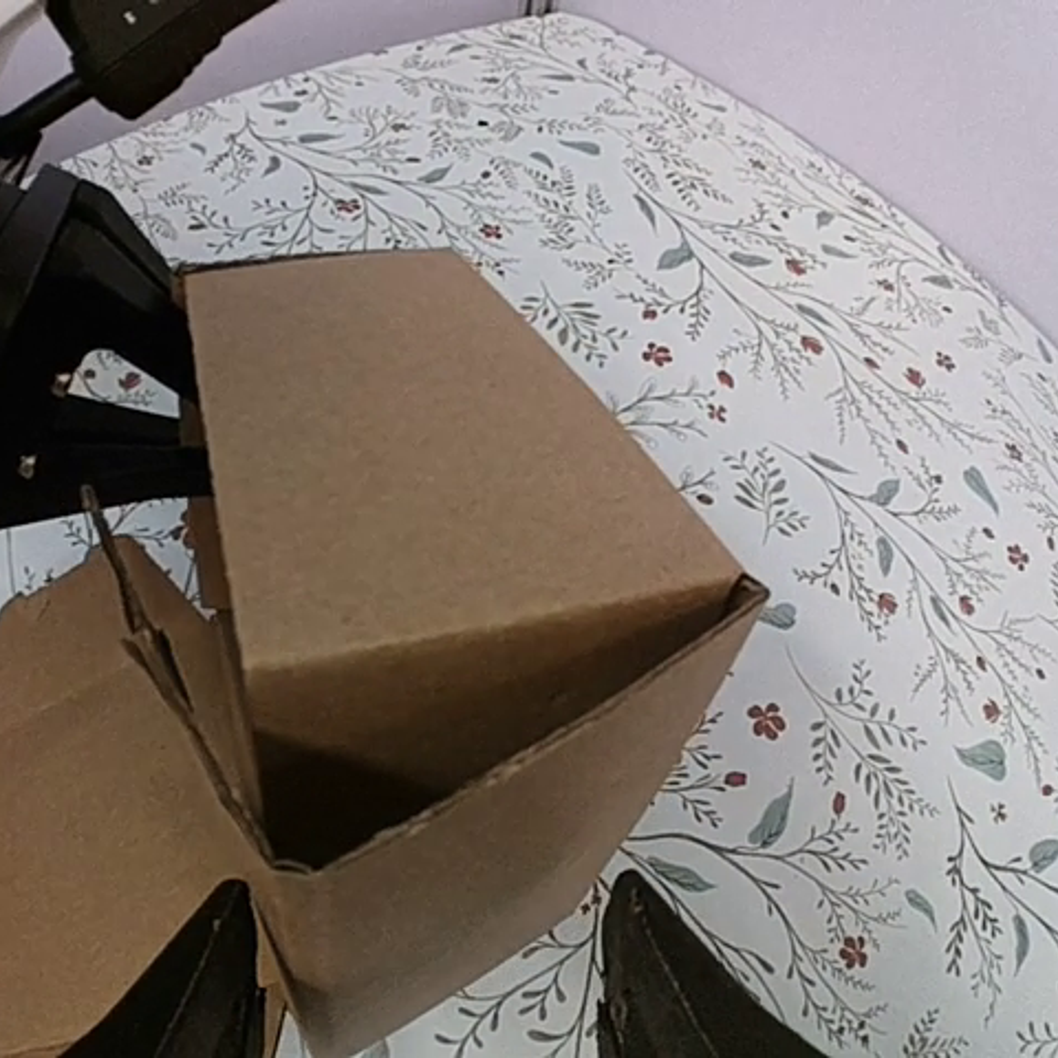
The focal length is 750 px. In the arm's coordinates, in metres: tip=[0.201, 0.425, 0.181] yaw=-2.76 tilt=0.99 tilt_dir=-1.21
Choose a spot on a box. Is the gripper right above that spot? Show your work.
Box: at (477, 622)
Where the gripper would land: (417, 931)
Offset right in the image ~ 0.004 m
Offset up in the image ~ 0.026 m
Image right, in the arm's axes = (cos(yaw), sin(yaw)) = (cos(-2.76), sin(-2.76)) = (-0.928, -0.372)
Image up, in the arm's axes = (-sin(yaw), cos(yaw)) = (0.372, -0.928)
Move = offset right * image right + offset up * image up = 0.004 * (-0.928, -0.372) + 0.026 * (0.372, -0.928) = (0.006, -0.026) m
Target = tip + move = (0.201, 0.425) + (0.006, -0.026) = (0.207, 0.399) m
Length of the move = sqrt(0.006**2 + (-0.026)**2) = 0.027 m
Lined up (within 0.02 m)? 0.027 >= 0.02, so no
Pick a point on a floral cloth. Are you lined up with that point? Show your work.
Floral cloth: at (884, 827)
Where the gripper would land: (417, 931)
Offset right in the image ~ 0.194 m
Offset up in the image ~ 0.019 m
Image right, in the arm's axes = (cos(yaw), sin(yaw)) = (cos(-2.76), sin(-2.76)) = (-0.928, -0.372)
Image up, in the arm's axes = (-sin(yaw), cos(yaw)) = (0.372, -0.928)
Move = offset right * image right + offset up * image up = 0.194 * (-0.928, -0.372) + 0.019 * (0.372, -0.928) = (-0.173, -0.090) m
Target = tip + move = (0.201, 0.425) + (-0.173, -0.090) = (0.028, 0.335) m
Length of the move = sqrt((-0.173)**2 + (-0.090)**2) = 0.195 m
Lined up (within 0.02 m)? 0.195 >= 0.02, so no
